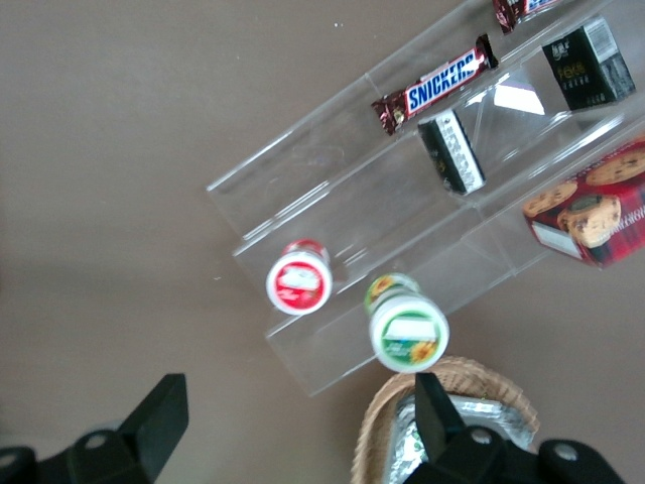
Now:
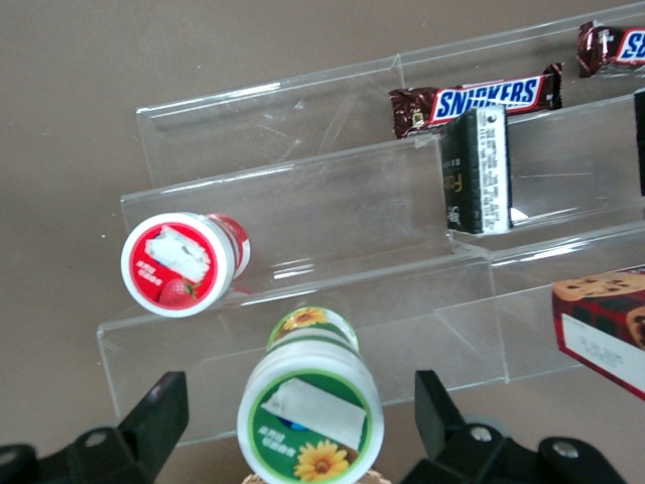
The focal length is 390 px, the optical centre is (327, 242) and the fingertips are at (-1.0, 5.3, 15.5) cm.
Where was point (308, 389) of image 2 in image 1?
[402, 322]
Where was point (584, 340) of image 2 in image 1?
[545, 236]
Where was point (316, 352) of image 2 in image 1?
[398, 302]
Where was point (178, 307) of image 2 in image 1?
[310, 306]
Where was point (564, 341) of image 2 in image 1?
[538, 239]
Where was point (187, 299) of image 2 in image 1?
[314, 301]
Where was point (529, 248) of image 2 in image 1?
[499, 192]
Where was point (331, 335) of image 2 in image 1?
[401, 290]
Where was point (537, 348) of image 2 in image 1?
[528, 245]
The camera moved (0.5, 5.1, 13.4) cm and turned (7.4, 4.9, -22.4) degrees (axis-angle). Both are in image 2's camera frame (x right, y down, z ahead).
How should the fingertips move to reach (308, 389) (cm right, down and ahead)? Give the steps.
In image 1: (402, 322)
Lens distortion: small
Without the rotation = (402, 322) rotated by (-7.4, -4.9, 22.4) degrees = (324, 391)
Parallax in x = 324 - 308 = 16 px
Pixels from centre = 324 - 327 = -3 px
Depth = (focal length * move right - pixels from centre * move ahead) / parallax = (390 * 0.5 - (-3) * 13.4) / 16 = (195 - (-40.2)) / 16 = 235.2 / 16 = 14.7 cm
Right of the camera = (x - centre x) * depth / focal length = (308 - 327) * 14.7 / 390 = -0.7 cm
Down from the camera = (y - centre y) * depth / focal length = (389 - 242) * 14.7 / 390 = 5.5 cm
From the fingertips = (right, down, depth) - fingertips = (-0.7, 5.5, 14.7) - (-1.0, 5.3, 15.5) = (0.3, 0.2, -0.8) cm
Between the fingers? yes
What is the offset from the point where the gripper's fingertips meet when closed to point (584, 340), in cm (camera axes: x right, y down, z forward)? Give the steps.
In image 1: (545, 236)
Lens distortion: small
Without the rotation = (545, 236) rotated by (-7.4, -4.9, 22.4) degrees = (484, 360)
Parallax in x = 484 - 584 = -100 px
Pixels from centre = 484 - 327 = 157 px
Depth = (focal length * move right - pixels from centre * move ahead) / parallax = (390 * 0.5 - 157 * 13.4) / (-100) = (195 - 2103.8) / (-100) = -1908.8 / (-100) = 19.1 cm
Right of the camera ~ 12.8 cm
Down from the camera ~ 4.8 cm
From the fingertips = (right, down, depth) - fingertips = (12.8, 4.8, 19.1) - (-1.0, 5.3, 15.5) = (13.8, -0.5, 3.6) cm
Between the fingers? no
